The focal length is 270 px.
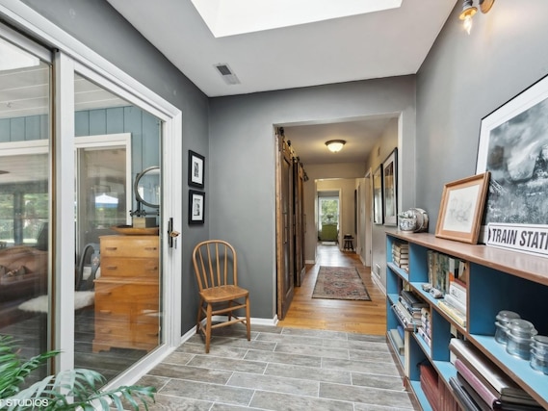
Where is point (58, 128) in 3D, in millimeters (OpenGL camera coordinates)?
(-1126, 402, -1408)

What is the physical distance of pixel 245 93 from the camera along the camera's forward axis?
2931 millimetres

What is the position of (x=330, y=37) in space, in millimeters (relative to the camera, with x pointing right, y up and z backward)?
(425, 1253, -1977)

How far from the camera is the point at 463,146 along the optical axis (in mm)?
1589

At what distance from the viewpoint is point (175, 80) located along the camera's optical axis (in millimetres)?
2403

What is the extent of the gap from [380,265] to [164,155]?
347cm

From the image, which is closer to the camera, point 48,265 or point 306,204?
point 48,265

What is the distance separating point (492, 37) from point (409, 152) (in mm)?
1326

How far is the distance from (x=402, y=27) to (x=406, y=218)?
1.39 m

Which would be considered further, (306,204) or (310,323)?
(306,204)

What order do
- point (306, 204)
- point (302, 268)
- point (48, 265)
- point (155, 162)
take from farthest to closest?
point (306, 204), point (302, 268), point (155, 162), point (48, 265)

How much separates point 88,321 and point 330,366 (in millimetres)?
1725

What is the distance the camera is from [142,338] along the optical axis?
2129 millimetres

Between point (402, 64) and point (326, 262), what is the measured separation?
5.00 meters

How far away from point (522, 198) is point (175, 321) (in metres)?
2.53

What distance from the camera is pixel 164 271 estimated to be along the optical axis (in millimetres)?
2326

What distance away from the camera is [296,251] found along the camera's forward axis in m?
4.39

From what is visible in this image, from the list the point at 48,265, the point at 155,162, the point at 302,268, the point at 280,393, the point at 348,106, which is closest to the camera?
the point at 48,265

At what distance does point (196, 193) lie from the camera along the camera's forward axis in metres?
2.72

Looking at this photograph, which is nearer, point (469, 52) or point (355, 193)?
point (469, 52)

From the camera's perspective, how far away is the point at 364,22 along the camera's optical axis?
72.0 inches

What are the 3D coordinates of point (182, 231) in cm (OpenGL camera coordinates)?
(-85, -24, -249)

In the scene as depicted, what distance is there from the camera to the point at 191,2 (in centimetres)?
167
